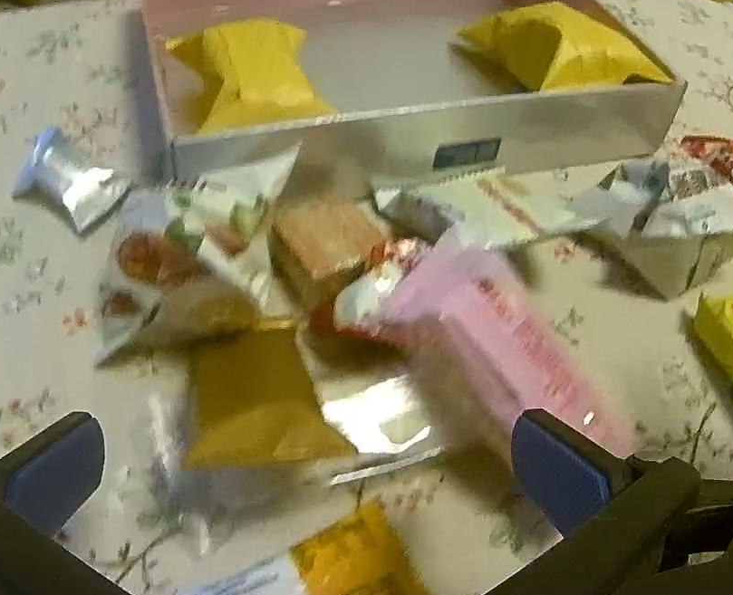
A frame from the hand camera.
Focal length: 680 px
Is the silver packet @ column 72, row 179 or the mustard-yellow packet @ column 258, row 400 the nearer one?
the mustard-yellow packet
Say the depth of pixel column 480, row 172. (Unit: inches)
11.8 in
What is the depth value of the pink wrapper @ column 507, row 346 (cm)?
19.0 cm
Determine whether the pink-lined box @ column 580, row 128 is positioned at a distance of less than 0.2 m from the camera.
no
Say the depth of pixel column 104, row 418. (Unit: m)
0.216 m
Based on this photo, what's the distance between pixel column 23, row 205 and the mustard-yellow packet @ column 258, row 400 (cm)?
17.2 cm
